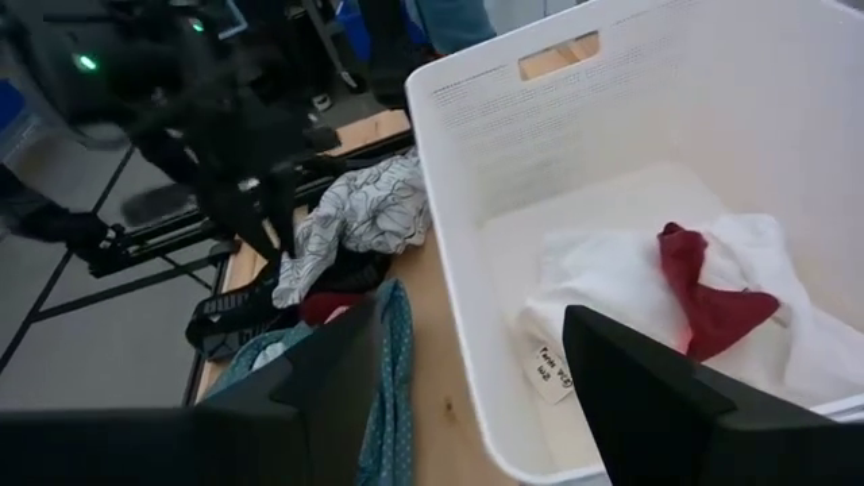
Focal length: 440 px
Forward gap along the gripper's pointing direction between gripper tips and the dark red garment seen at (724, 312) (inches)? A rough figure will do. Format: JSON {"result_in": 7}
What's the approach-axis offset to the white garment seen at (797, 358) from the fingertips (inches)? A rough figure will do. Format: JSON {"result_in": 7}
Compute the lateral displacement of the patterned garment seen at (370, 215) from the center of the fingertips. (in inches) A rough figure will do. Format: JSON Positive means right. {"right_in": -3}
From the tips of the fingers, how far forward along the approach axis is the patterned garment seen at (370, 215) (inches)? A rough figure will do. Format: JSON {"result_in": 16}
Aligning with the white garment seen at (797, 358). Lateral correction? Vertical correction (inches)? A rough figure will do. Format: JSON Positive means right and up. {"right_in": 10, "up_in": -5}
Horizontally speaking, is the dark red garment seen at (724, 312) right of the tool tip? Format: JSON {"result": true}
